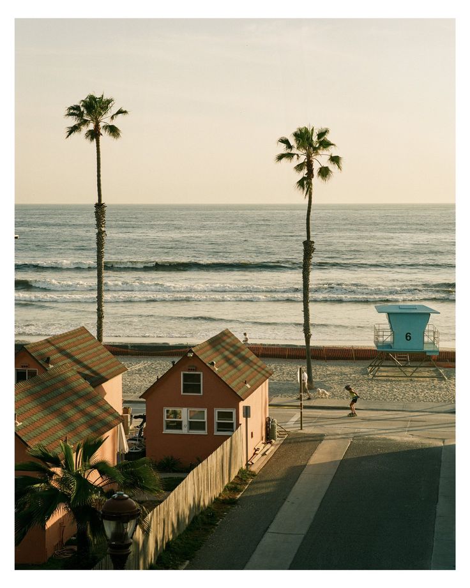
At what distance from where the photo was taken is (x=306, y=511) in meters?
19.7

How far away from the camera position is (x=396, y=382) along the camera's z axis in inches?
1457

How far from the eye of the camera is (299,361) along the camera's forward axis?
4206 centimetres

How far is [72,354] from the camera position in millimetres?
25562

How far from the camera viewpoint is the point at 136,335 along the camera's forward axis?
2153 inches

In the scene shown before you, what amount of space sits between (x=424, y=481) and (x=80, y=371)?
36.4 ft

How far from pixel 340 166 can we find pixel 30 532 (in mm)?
23751

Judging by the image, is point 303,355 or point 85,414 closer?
point 85,414

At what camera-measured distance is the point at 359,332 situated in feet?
180

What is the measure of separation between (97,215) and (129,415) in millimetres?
12168

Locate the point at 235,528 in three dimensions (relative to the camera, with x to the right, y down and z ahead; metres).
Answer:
(0.01, 5.51, 18.58)

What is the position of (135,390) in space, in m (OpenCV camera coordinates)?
(-4.43, 4.30, 35.28)

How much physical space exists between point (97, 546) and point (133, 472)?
2.66 m

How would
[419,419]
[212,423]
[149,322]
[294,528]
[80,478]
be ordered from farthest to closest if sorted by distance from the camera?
[149,322]
[419,419]
[212,423]
[294,528]
[80,478]

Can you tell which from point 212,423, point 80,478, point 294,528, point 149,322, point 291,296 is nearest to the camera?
point 80,478

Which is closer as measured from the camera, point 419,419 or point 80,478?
point 80,478

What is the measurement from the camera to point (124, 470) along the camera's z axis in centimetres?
1543

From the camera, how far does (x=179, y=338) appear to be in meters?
53.7

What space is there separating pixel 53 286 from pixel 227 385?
5839 cm

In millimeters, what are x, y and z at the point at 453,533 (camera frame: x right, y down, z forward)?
(4978, 5466, 18047)

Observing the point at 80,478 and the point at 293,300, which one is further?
the point at 293,300

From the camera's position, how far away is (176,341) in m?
50.1

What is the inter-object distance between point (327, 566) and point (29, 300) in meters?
59.2
